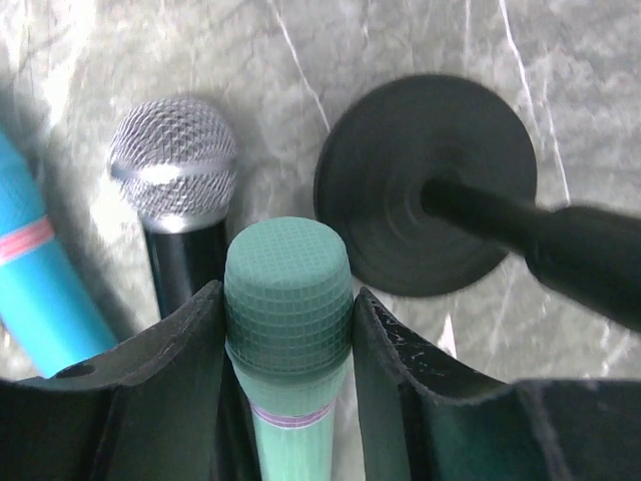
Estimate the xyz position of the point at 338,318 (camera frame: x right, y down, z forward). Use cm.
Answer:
(0.5, 2.3, 13.1)

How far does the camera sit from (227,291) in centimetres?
13.1

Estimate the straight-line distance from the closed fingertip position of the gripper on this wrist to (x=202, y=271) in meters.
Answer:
0.048

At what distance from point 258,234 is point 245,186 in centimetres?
7.3

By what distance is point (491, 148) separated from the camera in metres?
0.200

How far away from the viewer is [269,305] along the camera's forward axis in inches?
4.88

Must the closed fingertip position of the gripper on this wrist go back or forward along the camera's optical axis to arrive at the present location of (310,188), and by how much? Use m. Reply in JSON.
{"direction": "forward", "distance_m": 0.063}

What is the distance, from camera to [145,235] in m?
0.172

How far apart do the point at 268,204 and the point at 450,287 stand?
0.329 ft

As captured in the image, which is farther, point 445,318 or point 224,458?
point 445,318

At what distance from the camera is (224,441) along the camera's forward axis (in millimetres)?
198

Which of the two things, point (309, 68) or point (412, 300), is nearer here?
point (309, 68)

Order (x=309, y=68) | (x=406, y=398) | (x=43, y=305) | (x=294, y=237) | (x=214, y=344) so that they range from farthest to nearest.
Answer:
(x=309, y=68)
(x=43, y=305)
(x=294, y=237)
(x=214, y=344)
(x=406, y=398)

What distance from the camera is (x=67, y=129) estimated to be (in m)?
0.191

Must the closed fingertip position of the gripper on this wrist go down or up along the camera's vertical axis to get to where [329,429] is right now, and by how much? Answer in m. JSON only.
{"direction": "down", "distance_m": 0.056}

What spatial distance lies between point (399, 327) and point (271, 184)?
0.121 meters

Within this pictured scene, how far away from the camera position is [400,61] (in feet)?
0.663

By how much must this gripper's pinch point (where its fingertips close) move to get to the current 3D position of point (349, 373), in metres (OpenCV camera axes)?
(0.025, 0.056, 0.092)

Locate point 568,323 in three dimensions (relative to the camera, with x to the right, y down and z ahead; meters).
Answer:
(0.143, 0.048, 0.251)

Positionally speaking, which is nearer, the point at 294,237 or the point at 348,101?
the point at 294,237

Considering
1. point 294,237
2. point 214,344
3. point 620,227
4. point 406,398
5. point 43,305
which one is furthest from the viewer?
point 43,305

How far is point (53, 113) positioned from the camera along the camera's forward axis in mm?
188

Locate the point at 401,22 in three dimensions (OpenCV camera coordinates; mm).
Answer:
(37, -99, 198)

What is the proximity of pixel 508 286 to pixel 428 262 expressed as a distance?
5.9 cm

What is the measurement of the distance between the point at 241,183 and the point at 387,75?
0.085 metres

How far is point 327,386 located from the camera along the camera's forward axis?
0.142 meters

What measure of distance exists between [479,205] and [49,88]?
18.5cm
